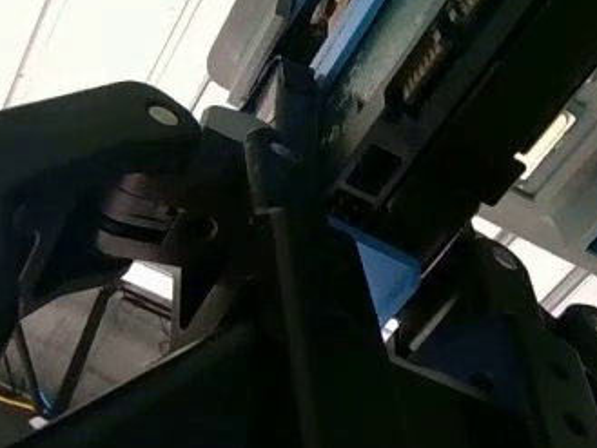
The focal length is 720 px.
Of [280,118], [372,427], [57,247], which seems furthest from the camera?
[280,118]

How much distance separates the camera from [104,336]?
147.6cm

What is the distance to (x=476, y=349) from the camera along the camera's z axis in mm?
107

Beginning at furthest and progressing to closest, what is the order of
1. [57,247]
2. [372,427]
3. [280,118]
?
[280,118] → [57,247] → [372,427]

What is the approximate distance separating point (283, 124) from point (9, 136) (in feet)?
0.166

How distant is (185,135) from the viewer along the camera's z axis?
108 millimetres

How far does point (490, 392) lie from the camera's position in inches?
3.85

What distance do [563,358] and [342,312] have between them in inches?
1.38

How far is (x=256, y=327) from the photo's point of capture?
8.8 cm

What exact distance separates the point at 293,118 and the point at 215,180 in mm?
27

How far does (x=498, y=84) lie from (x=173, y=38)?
184 millimetres

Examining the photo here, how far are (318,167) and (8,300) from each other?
0.193 ft

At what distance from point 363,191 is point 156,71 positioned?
0.178m

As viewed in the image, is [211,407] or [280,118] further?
[280,118]

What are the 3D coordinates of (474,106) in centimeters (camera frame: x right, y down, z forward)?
(2.5, -1.7, 10.0)

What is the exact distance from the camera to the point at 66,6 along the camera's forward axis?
0.834 ft

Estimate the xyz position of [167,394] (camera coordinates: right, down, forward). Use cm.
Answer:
(-1.3, 1.7, 7.3)

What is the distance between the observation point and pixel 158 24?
0.842 feet

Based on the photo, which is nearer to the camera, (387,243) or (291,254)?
(291,254)

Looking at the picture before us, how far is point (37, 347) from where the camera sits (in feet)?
4.951

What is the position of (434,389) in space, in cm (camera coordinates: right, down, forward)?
(1.7, 2.1, 9.2)

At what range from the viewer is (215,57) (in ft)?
0.840
